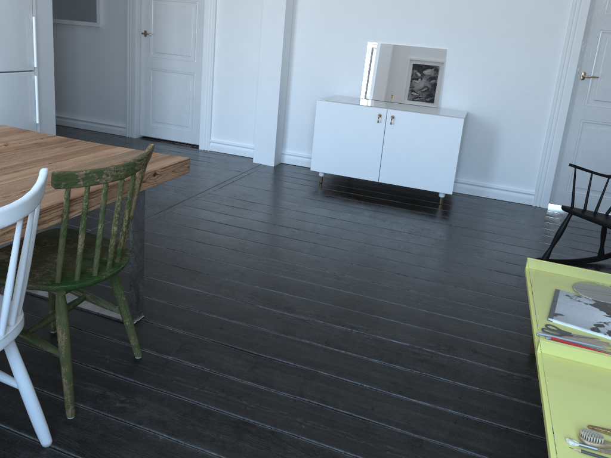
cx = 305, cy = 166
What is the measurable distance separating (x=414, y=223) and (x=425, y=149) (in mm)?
701

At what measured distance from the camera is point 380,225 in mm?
3691

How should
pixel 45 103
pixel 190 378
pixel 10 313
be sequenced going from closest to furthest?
pixel 10 313 → pixel 190 378 → pixel 45 103

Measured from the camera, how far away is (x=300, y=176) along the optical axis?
479 cm

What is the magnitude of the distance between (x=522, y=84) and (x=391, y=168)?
1.30 m

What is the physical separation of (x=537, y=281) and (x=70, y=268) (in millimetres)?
8596

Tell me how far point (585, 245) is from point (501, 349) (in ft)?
5.80

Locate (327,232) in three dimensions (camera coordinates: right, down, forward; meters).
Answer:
(0.15, 0.44, 3.47)

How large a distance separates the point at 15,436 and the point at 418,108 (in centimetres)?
637

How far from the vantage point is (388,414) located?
1816 mm

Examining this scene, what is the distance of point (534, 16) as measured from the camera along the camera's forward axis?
4.24 m

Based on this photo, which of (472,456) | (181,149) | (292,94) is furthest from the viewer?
(181,149)

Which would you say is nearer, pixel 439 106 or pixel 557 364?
pixel 439 106

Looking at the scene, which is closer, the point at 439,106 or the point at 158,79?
the point at 439,106

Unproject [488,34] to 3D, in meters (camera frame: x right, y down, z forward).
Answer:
(1.53, -1.10, 4.39)

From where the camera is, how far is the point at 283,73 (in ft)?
16.2

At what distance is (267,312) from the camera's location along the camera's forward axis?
241 centimetres

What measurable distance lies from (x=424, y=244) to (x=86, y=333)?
2.10m

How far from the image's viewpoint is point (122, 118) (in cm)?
580

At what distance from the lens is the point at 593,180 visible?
4.38 meters

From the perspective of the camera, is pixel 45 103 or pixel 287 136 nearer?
pixel 45 103

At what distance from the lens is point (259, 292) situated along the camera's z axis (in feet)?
8.49

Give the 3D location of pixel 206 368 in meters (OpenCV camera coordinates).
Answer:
(-0.37, 0.76, 1.98)
